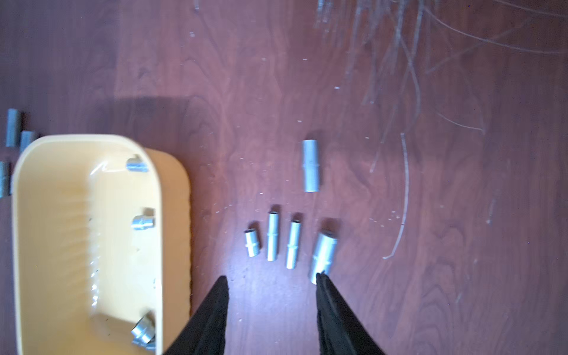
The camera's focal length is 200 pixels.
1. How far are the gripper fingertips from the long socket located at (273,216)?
~4.3 in
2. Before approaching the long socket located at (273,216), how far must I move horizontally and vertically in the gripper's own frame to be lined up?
0.2 in to the left, 1.5 in down
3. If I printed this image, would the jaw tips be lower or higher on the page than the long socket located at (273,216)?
lower
